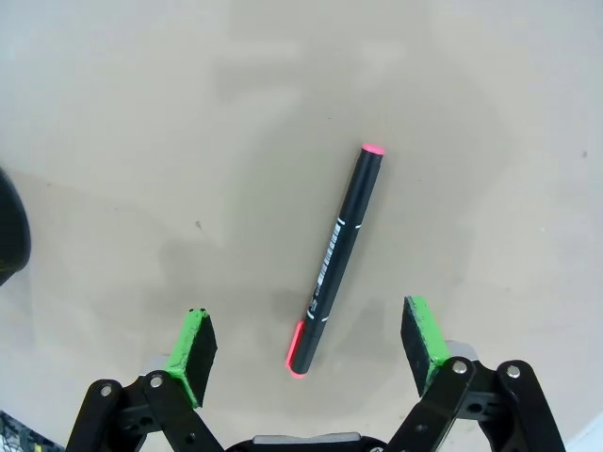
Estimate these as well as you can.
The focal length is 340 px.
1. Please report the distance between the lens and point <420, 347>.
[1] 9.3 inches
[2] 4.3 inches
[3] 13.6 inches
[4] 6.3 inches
[2] 4.3 inches
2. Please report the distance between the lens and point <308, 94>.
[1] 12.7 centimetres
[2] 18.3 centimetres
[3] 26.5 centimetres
[1] 12.7 centimetres
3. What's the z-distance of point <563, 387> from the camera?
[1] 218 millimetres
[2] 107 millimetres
[1] 218 millimetres
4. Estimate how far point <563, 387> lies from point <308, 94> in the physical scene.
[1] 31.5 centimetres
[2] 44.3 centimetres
[1] 31.5 centimetres
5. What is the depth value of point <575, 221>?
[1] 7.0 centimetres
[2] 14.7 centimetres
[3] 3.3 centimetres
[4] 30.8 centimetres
[2] 14.7 centimetres
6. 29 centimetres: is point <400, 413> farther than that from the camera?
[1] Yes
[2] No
[2] No
